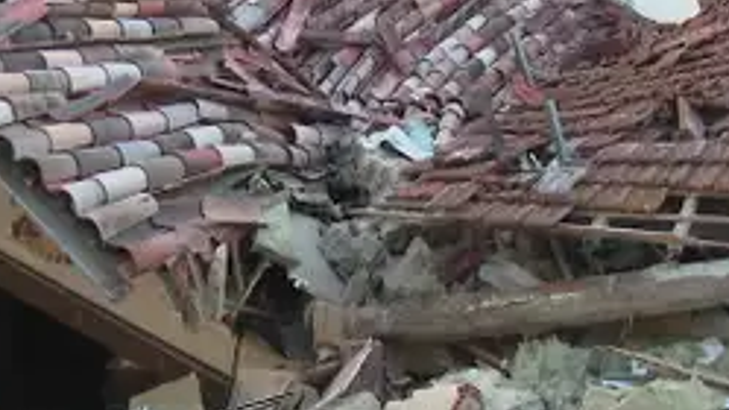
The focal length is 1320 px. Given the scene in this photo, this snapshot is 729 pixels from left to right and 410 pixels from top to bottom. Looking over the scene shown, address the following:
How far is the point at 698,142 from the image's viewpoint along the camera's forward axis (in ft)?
25.9

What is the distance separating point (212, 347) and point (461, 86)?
12.5 feet

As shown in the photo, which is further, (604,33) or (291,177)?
(604,33)

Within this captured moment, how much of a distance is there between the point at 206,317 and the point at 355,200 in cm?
192

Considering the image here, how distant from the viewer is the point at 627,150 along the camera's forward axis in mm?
8234

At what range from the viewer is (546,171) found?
8422 millimetres

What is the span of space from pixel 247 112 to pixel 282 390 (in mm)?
2176

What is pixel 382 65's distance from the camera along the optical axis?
1095cm

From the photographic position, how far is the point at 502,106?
10793mm

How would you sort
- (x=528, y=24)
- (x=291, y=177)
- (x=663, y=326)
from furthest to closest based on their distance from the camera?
1. (x=528, y=24)
2. (x=291, y=177)
3. (x=663, y=326)

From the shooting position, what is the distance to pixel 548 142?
30.4 ft

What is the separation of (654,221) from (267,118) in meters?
2.98

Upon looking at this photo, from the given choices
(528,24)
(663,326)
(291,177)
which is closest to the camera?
(663,326)

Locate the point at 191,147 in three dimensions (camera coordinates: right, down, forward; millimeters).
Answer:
(-1004, -334, 8088)

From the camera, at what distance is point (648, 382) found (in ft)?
22.7

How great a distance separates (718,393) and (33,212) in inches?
141

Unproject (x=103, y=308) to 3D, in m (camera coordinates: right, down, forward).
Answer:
(-1.46, 0.60, 7.79)

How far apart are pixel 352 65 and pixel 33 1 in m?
3.26

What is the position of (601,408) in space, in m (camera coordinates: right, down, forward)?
(1.16, 1.00, 6.38)

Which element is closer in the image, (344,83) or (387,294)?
(387,294)

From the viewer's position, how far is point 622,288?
291 inches

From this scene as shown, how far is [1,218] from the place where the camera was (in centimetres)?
755
